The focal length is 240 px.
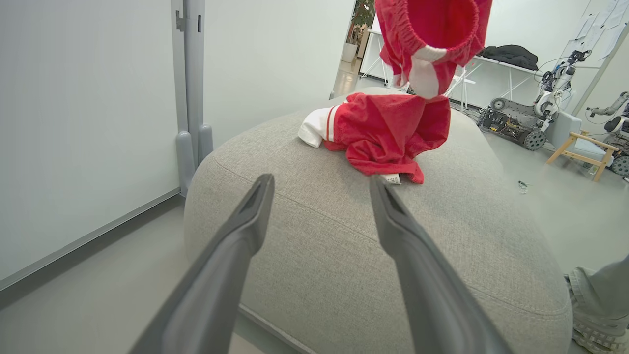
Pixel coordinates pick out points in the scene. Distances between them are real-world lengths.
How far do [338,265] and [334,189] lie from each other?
0.094 m

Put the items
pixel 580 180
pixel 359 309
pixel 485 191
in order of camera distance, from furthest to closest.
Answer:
pixel 580 180 → pixel 485 191 → pixel 359 309

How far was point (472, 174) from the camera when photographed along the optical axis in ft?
1.379

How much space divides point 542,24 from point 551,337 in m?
4.255

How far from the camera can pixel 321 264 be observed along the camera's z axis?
0.285m

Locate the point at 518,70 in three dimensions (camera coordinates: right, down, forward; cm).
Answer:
(268.2, -128.8, 309.5)

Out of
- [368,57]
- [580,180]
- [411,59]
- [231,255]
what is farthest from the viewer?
[368,57]

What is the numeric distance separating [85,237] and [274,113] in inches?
27.16

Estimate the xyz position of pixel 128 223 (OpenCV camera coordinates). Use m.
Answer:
(-0.474, 0.143, 0.584)

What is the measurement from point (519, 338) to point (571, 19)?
4.322 m

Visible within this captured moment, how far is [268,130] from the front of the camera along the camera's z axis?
424 mm

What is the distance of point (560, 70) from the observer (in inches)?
91.63

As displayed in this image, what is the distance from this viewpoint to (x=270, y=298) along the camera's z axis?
33.5 cm

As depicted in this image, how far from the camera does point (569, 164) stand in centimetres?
215.6

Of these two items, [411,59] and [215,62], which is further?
[215,62]

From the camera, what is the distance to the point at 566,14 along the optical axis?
2745 millimetres

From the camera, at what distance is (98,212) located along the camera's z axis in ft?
1.535

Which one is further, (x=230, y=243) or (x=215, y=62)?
(x=215, y=62)

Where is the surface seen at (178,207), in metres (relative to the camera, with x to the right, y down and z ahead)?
(-0.390, 0.114, 0.667)

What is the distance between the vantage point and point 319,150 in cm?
38.1

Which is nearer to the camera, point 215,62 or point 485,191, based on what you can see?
point 485,191

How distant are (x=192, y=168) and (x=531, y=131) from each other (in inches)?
114.13

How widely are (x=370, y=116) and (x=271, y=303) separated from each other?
0.974 ft
